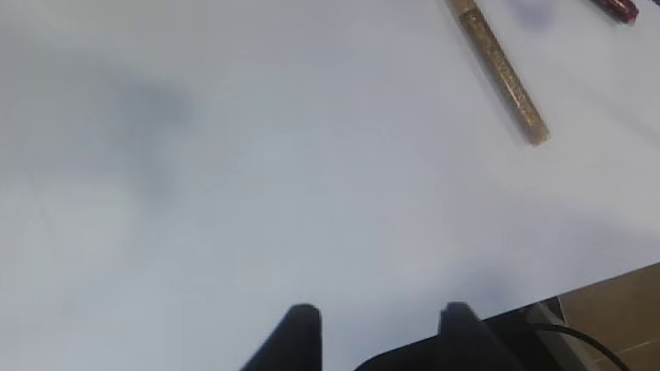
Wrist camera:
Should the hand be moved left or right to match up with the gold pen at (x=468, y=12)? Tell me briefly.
Going by the photo, right.
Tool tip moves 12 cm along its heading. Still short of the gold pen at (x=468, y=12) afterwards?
Yes.
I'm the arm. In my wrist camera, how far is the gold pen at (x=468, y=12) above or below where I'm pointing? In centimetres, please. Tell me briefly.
About 4.1 cm up.
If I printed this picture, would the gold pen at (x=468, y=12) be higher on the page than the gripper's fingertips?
Yes.
